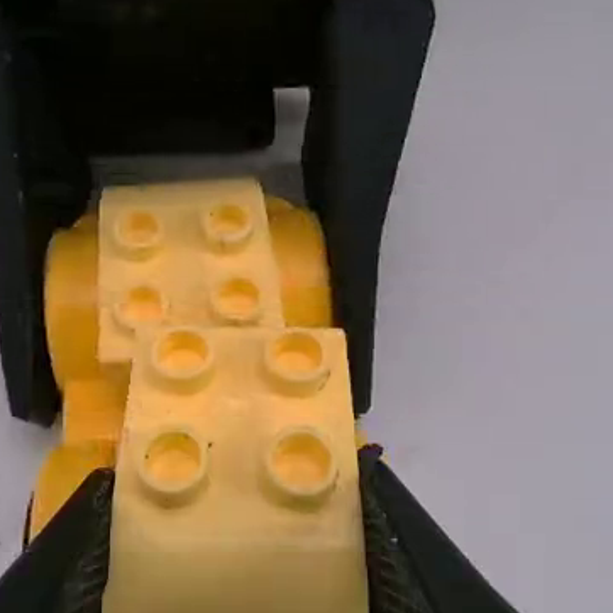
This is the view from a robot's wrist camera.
left-right and up-down from the tool axis to the pale yellow block near <187, 258> (centimetres; use signs: + is left and up)	(+0.9, +2.1)
approach-axis distance from the fingertips to the pale yellow block near <187, 258> (centimetres)	3.7
